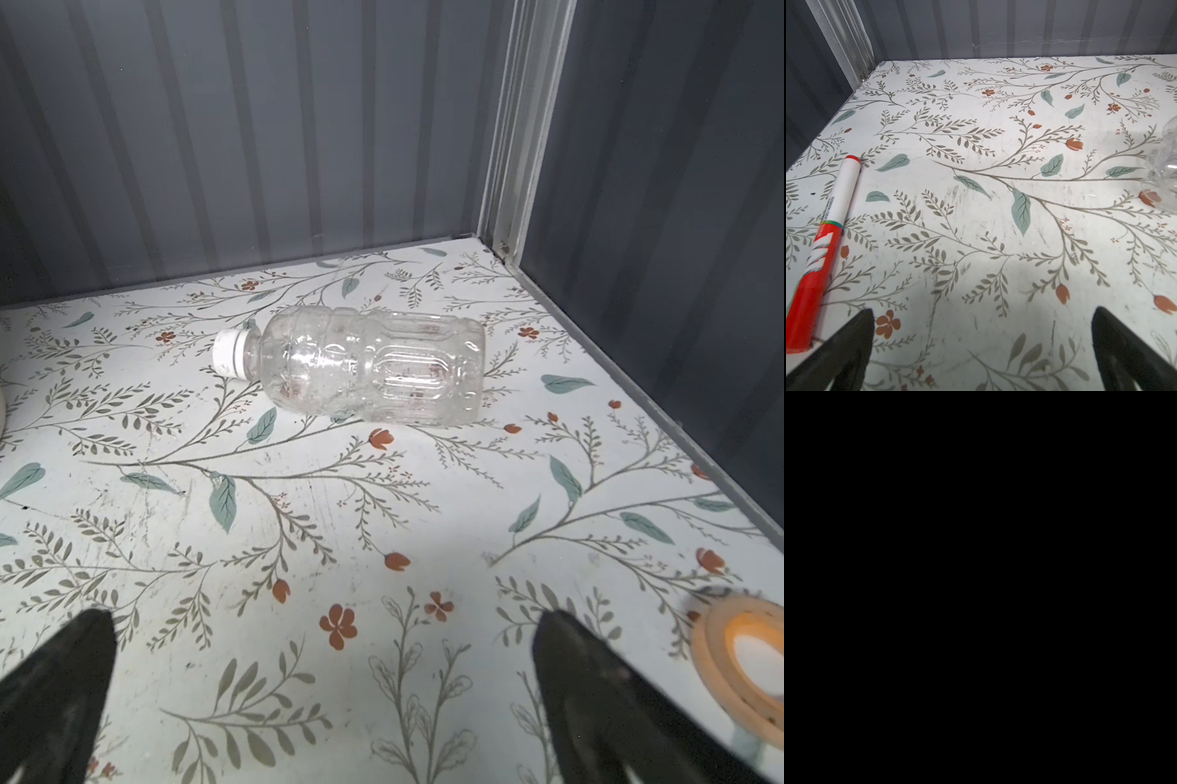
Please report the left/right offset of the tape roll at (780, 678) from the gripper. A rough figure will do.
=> 176 mm to the right
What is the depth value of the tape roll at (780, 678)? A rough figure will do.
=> 168 mm
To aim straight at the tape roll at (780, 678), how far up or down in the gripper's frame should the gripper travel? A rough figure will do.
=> 83 mm down
